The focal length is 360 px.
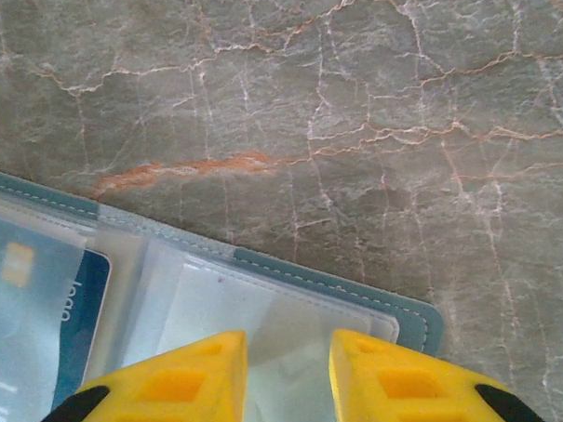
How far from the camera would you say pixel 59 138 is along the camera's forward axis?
0.110 meters

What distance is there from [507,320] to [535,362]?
13 millimetres

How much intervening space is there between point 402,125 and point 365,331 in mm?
56

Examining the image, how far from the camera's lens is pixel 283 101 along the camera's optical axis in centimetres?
9.9

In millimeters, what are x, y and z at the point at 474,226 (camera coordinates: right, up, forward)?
(50, -4, 93)

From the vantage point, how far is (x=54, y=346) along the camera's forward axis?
9.9 cm

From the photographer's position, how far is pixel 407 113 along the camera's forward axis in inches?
3.71

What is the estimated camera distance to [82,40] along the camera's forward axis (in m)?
0.108

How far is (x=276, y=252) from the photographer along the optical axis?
103 millimetres

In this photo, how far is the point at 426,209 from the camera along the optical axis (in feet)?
0.310

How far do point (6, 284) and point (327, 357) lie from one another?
0.090 meters

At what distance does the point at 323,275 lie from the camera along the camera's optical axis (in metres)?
0.098

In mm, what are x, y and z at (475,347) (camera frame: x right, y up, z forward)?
(51, -36, 94)

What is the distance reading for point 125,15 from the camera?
0.346 ft

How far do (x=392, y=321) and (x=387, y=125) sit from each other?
0.171 feet

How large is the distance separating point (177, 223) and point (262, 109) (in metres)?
0.041

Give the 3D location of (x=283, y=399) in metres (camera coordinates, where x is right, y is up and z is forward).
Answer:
(0.001, -0.053, 0.102)
